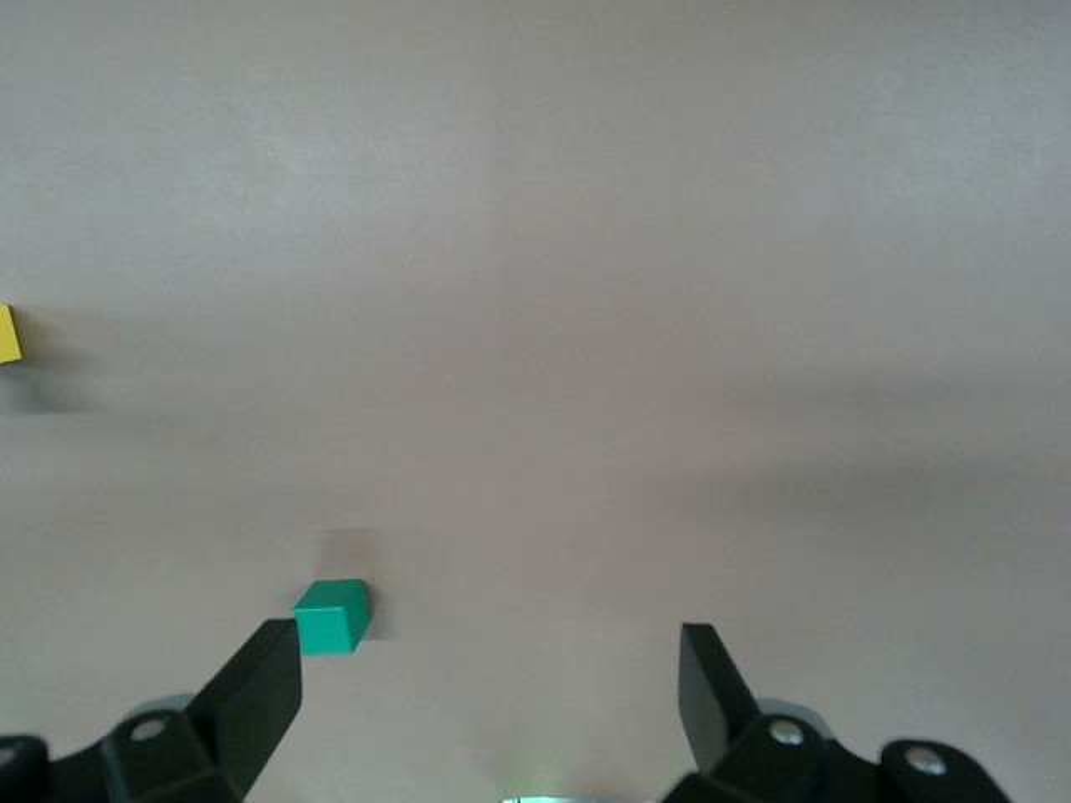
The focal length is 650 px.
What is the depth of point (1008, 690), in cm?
60.0
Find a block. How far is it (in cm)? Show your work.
Pixel: (332, 614)
Endpoints: (329, 582), (335, 653)
Apparent size = sqrt((335 - 329)^2 + (653 - 582)^2) = 71 px
True size: about 6.5 cm
Distance = focal length * true size / apparent size = 650 * 6.5 / 71 = 59.5 cm
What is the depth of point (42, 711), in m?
0.681
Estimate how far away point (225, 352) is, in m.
0.569
